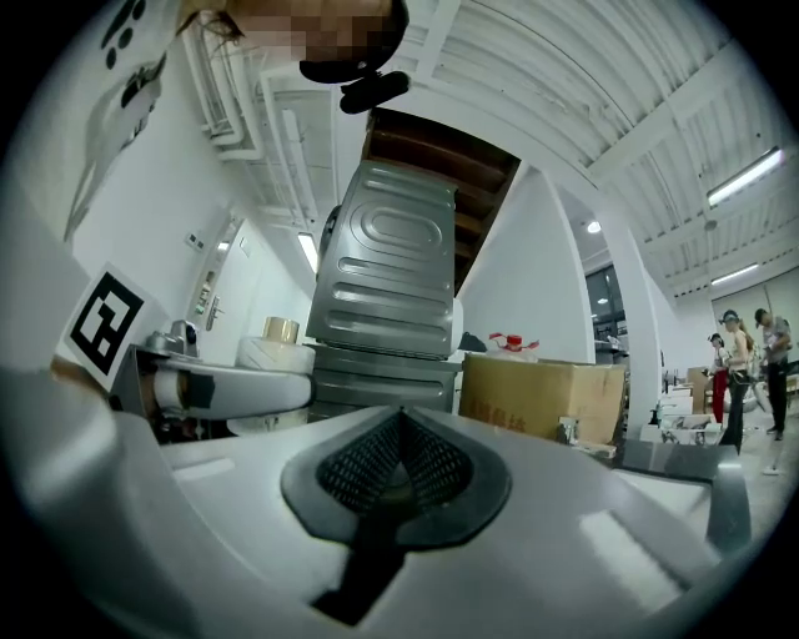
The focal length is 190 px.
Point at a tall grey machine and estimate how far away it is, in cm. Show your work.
Position in the image: (381, 310)
Endpoints: (316, 291), (453, 286)
Apparent size = √((453 - 316)² + (291 - 286)²) = 137 px
Physical size ≈ 46.1 cm
Depth = focal length · physical size / apparent size = 190 · 46.1 / 137 = 63.9 cm
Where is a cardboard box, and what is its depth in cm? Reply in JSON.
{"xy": [514, 396], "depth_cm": 55.3}
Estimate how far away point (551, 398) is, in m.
0.429
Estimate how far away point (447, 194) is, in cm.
76.3
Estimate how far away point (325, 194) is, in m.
1.836
